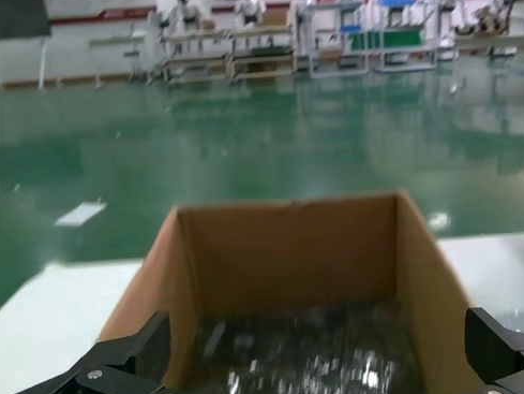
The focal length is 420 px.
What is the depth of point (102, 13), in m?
6.551
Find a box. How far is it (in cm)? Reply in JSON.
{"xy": [219, 262], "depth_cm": 46.3}
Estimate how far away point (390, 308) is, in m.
0.464
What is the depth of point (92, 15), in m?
6.559
